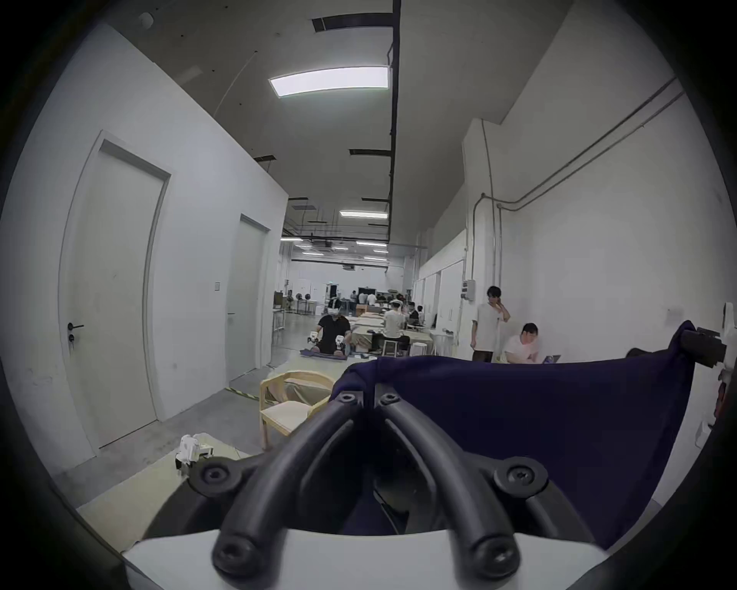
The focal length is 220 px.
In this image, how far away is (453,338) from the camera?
4.430m

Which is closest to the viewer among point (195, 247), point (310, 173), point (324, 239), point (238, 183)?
point (195, 247)

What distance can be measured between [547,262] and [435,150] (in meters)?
4.084

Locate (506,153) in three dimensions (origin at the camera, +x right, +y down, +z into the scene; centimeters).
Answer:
(277.0, -286.9, 321.4)

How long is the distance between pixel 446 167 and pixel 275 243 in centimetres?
507.5

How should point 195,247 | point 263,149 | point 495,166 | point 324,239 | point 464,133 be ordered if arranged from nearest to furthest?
point 195,247 → point 495,166 → point 464,133 → point 263,149 → point 324,239

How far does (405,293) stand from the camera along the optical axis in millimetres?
7633

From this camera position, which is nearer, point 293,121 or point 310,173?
point 293,121

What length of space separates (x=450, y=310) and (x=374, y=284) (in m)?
3.077

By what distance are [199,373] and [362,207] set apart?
8.343m

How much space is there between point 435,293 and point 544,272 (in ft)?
13.794

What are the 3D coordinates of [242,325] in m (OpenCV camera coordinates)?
(-1.821, 0.435, 2.801)

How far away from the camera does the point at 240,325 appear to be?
2748 mm

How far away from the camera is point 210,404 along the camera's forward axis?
1856 mm

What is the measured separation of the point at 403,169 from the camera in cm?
576.5

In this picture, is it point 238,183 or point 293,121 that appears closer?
point 238,183

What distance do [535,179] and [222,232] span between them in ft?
14.825

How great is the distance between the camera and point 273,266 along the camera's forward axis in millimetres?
3494

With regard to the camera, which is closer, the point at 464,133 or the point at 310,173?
the point at 464,133

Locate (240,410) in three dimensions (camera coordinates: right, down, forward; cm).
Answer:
(-142.0, 127.5, 193.5)

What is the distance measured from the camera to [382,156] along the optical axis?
5.261 m

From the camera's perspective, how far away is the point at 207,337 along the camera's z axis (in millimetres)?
2014

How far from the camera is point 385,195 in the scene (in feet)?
25.284
